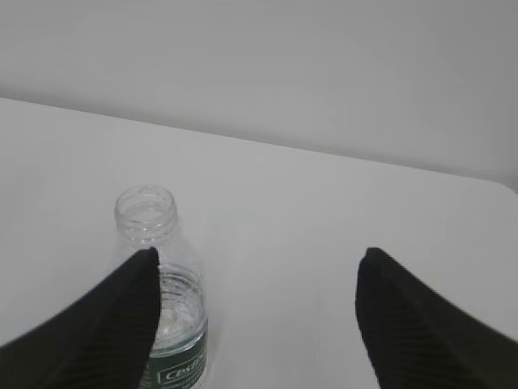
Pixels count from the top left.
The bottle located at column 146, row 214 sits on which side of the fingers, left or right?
left
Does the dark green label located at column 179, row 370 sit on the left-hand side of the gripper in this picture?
yes
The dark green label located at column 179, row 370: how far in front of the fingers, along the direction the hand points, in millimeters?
approx. 77 millimeters
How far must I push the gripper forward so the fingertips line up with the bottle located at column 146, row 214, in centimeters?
approx. 8.0 centimeters
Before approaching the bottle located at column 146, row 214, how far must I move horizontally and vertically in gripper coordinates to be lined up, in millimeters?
left 55 millimeters, down 27 millimeters
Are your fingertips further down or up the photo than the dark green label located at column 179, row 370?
up
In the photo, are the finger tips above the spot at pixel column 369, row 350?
yes
